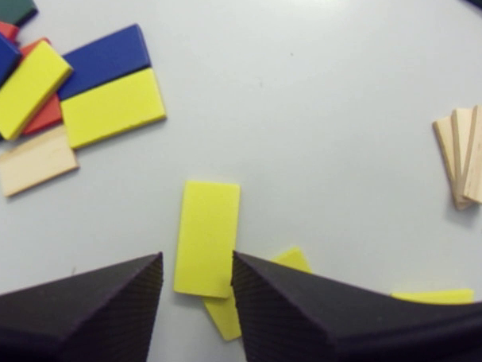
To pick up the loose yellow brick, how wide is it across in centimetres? I'd put it at 2.1 cm.
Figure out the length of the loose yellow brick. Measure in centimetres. My estimate is 4.2 cm.
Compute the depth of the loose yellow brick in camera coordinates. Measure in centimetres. Close to 13.2 cm.
